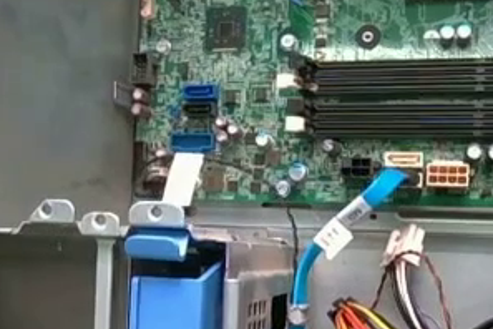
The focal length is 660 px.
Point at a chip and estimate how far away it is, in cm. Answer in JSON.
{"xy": [224, 24], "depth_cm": 33.0}
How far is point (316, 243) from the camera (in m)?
0.269
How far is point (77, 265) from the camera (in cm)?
30.1
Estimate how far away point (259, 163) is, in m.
0.326
